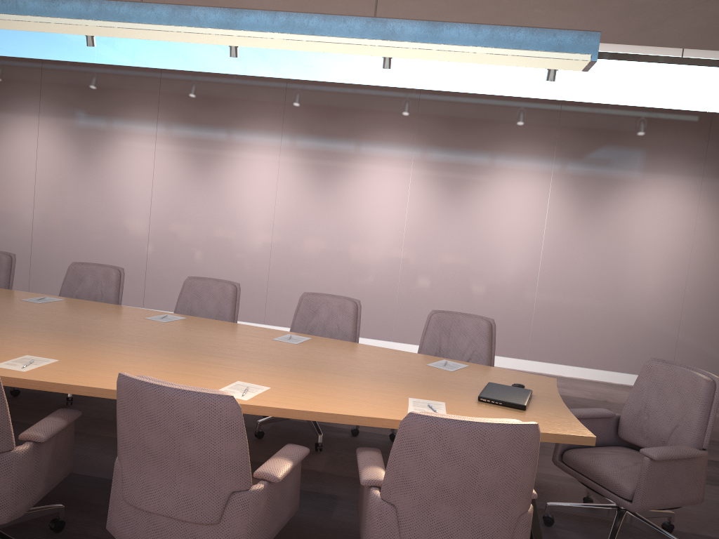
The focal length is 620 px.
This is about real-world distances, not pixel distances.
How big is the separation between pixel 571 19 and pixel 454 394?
291cm

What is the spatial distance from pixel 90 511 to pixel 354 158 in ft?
16.4

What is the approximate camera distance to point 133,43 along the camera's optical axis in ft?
25.7

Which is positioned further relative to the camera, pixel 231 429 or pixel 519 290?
pixel 519 290

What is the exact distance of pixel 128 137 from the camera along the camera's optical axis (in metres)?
7.57

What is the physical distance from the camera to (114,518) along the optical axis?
226 cm

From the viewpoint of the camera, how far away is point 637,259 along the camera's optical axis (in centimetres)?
683

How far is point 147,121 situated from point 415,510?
6607 mm

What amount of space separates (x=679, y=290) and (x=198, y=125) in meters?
5.79

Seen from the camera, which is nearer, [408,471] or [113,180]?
[408,471]

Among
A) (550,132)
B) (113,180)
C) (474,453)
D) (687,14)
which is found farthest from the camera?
(113,180)

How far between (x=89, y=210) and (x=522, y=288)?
5322mm

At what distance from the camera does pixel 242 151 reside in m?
7.38

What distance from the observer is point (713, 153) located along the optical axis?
6.64m

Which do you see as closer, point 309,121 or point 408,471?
point 408,471

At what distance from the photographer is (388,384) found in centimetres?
312

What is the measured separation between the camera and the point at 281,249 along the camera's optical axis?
7.40 metres

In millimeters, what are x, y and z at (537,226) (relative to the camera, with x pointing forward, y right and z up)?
(6959, 1989, 483)

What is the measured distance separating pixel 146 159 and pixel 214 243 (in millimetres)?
1320

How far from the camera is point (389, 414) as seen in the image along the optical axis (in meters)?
2.65

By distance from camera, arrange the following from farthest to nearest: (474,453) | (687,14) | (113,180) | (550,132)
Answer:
(113,180) > (550,132) > (687,14) > (474,453)

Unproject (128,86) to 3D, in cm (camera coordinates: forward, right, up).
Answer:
(753, -279, 221)

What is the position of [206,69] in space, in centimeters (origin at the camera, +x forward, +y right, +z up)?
(771, -189, 248)
